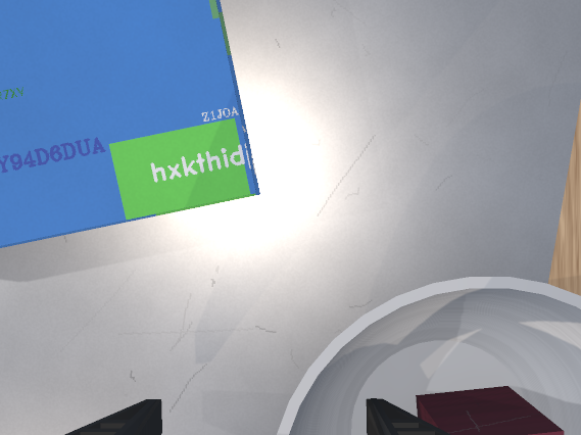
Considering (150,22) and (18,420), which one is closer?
(150,22)

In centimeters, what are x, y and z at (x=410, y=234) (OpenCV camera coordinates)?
(4.0, 0.6, 15.0)

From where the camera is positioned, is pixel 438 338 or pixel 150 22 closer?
pixel 150 22

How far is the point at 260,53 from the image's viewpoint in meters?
0.15

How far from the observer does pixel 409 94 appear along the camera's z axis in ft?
0.49

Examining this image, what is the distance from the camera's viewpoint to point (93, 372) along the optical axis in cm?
14.9

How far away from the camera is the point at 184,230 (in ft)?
0.49

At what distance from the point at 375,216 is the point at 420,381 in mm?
56

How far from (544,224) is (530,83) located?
4.6 cm

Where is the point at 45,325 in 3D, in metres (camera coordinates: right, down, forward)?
(-0.081, 0.036, 0.148)

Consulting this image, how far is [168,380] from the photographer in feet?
0.49

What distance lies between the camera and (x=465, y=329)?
0.14 meters

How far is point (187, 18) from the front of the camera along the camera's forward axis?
0.12 m

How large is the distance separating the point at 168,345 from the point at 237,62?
9.6 centimetres

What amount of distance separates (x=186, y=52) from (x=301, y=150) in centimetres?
4.9

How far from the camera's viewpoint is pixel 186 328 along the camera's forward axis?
0.15m
